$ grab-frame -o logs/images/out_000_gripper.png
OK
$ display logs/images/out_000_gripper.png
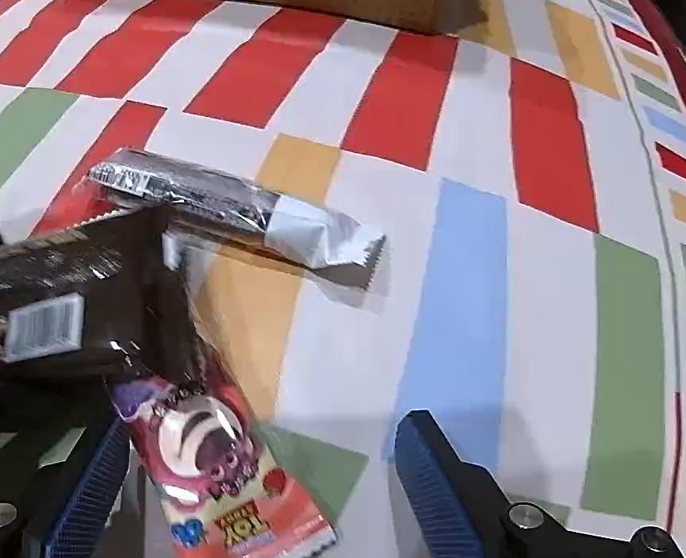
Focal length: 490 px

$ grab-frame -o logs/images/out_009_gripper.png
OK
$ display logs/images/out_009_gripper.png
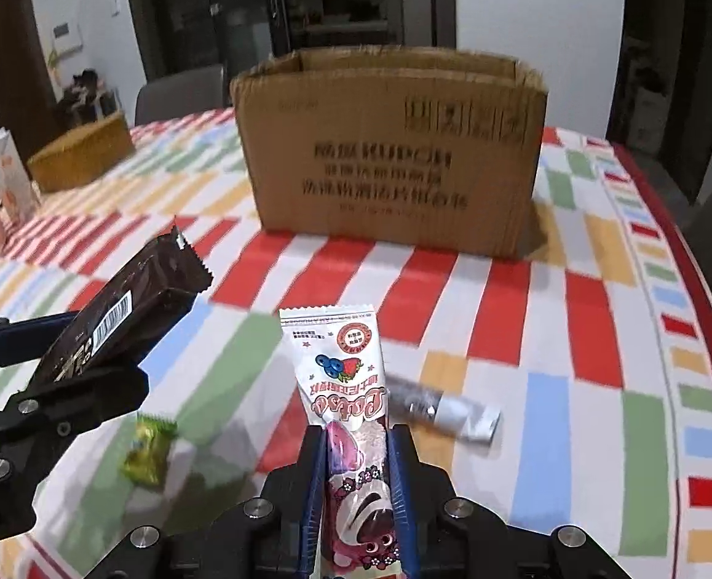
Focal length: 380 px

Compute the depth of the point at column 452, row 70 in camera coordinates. 12.7 inches
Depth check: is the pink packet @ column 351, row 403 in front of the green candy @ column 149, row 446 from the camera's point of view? yes
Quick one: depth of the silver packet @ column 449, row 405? 7.5 inches
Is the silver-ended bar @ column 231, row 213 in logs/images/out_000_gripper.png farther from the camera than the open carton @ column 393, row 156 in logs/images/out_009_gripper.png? no
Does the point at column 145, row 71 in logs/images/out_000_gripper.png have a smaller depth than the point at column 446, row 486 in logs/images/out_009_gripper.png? no
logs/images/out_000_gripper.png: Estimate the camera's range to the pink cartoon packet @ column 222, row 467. 4.5 inches
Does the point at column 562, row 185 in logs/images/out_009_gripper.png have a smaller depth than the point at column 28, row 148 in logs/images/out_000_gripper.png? no
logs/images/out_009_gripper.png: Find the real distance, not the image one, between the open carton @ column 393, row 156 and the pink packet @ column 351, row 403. 7.7 inches
